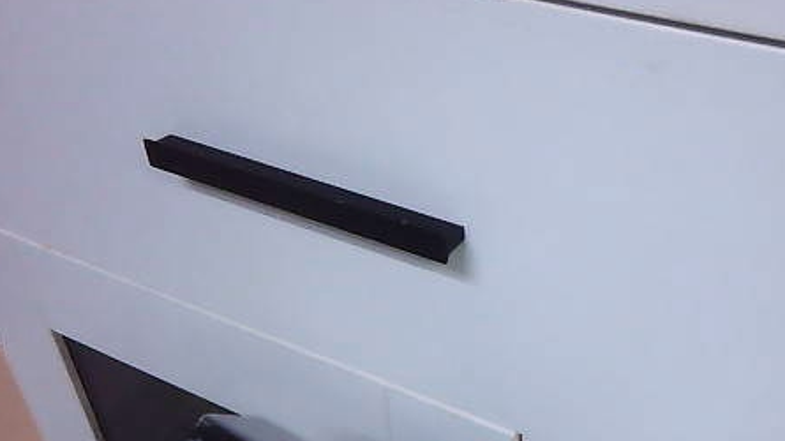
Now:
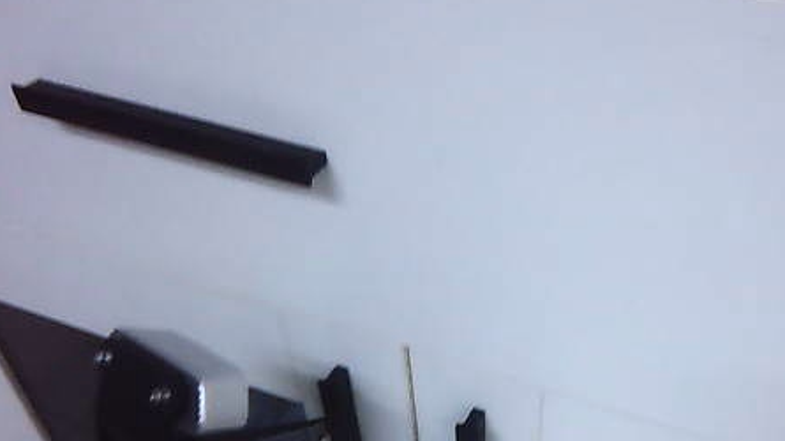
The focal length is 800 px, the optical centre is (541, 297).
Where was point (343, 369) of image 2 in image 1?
out of view
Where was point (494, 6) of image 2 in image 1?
[671, 87]
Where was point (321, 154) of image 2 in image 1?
[460, 229]
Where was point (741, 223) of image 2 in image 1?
out of view
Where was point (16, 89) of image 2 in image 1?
[147, 143]
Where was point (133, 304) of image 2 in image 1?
[235, 365]
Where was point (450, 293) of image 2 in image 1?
[576, 383]
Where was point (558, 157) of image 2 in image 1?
[721, 250]
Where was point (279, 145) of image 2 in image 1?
[414, 218]
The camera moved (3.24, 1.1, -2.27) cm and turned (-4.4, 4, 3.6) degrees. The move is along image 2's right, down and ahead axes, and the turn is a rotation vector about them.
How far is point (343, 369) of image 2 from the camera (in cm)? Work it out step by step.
Same point in image 1: out of view, so can't triangulate
Estimated depth ≈ 40.6 cm
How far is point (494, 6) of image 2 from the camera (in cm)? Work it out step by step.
Same point in image 1: (671, 87)
Lens distortion: small
Without the rotation = (671, 87) rotated by (4.4, -4, -3.6) degrees = (601, 16)
Disparity in x = 601 − 494 = 107 px
Pixels from centre = 601 − 541 = 60 px
Depth = (focal length × move right − pixels from centre × move ahead) ÷ disparity = (800 × 3.24 − 60 × (-2.27)) ÷ 107 = (2592 − (-136.2)) ÷ 107 = 2728.2 ÷ 107 = 25.5 cm
